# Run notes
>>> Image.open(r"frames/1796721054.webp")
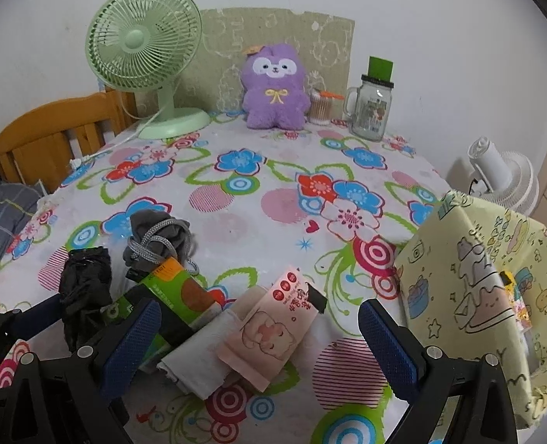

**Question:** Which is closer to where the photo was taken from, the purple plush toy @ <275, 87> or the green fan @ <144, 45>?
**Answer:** Between the purple plush toy @ <275, 87> and the green fan @ <144, 45>, the one more in the foreground is the green fan.

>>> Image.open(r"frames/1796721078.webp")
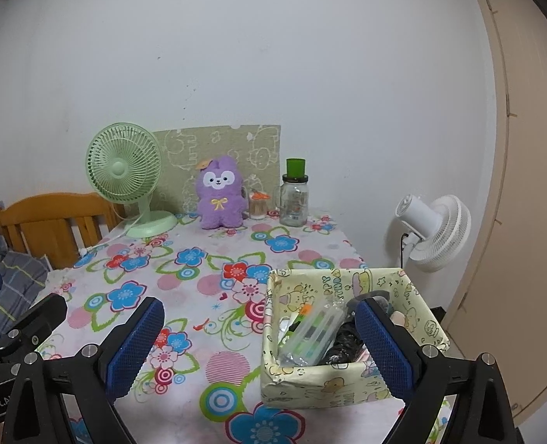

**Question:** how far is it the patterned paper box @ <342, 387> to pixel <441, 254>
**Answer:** The patterned paper box @ <342, 387> and pixel <441, 254> are 25.1 in apart.

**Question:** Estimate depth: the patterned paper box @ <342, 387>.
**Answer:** From the viewpoint of this photo, the patterned paper box @ <342, 387> is 6.8 in away.

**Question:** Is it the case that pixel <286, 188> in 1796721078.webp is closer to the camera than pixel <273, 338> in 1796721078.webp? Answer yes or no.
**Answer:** No.

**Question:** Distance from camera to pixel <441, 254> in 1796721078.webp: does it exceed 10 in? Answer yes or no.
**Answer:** Yes.

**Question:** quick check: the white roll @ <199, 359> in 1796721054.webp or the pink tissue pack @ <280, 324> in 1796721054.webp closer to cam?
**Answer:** Measured from the camera, the closer of the white roll @ <199, 359> in 1796721054.webp and the pink tissue pack @ <280, 324> in 1796721054.webp is the white roll.

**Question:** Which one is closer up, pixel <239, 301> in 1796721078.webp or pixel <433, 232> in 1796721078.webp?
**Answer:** The nearer to the camera, of pixel <239, 301> in 1796721078.webp and pixel <433, 232> in 1796721078.webp, is pixel <239, 301> in 1796721078.webp.

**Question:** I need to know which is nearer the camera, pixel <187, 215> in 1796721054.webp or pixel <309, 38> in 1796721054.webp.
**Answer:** Looking at pixel <187, 215> in 1796721054.webp and pixel <309, 38> in 1796721054.webp, the camera sits closer to pixel <187, 215> in 1796721054.webp.

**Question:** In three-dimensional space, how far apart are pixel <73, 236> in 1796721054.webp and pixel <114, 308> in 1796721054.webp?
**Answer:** Pixel <114, 308> in 1796721054.webp lies at a distance from pixel <73, 236> in 1796721054.webp of about 6.2 in.

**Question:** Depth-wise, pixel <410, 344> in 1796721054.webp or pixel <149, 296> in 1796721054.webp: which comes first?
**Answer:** Between pixel <149, 296> in 1796721054.webp and pixel <410, 344> in 1796721054.webp, the nearer to the camera turns out to be pixel <410, 344> in 1796721054.webp.

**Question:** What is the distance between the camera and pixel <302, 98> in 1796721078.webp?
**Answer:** The distance from the camera to pixel <302, 98> in 1796721078.webp is 26.8 in.

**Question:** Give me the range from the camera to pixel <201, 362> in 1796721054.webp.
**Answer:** Pixel <201, 362> in 1796721054.webp is at a depth of 4.8 in.

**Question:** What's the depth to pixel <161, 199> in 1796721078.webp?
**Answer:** The camera is separated from pixel <161, 199> in 1796721078.webp by 29.9 in.

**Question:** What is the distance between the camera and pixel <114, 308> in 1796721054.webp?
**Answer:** Pixel <114, 308> in 1796721054.webp lies at roughly 5.1 in from the camera.

